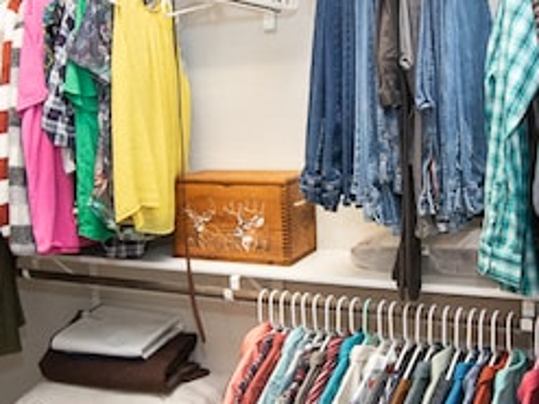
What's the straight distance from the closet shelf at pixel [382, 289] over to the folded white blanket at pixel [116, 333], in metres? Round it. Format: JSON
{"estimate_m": 0.8}

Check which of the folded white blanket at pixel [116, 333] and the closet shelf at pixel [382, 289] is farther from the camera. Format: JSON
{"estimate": "folded white blanket"}

